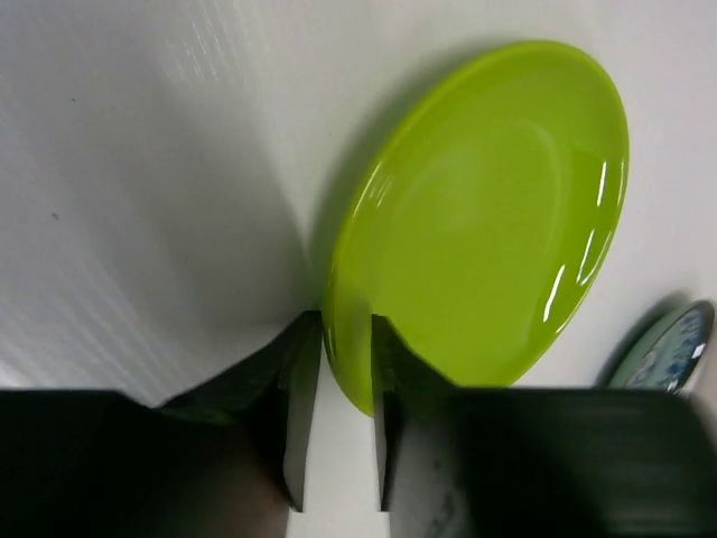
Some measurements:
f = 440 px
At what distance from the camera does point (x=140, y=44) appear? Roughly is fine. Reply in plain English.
The depth of point (x=140, y=44) is 4 inches.
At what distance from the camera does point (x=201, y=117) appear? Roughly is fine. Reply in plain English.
The depth of point (x=201, y=117) is 4 inches.
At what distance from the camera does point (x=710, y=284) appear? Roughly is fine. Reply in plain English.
The depth of point (x=710, y=284) is 14 inches.
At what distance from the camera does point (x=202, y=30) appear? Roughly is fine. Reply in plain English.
The depth of point (x=202, y=30) is 4 inches.
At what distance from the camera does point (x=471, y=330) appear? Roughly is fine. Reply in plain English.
The depth of point (x=471, y=330) is 7 inches.
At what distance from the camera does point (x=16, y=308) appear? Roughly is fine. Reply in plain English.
The depth of point (x=16, y=308) is 4 inches.
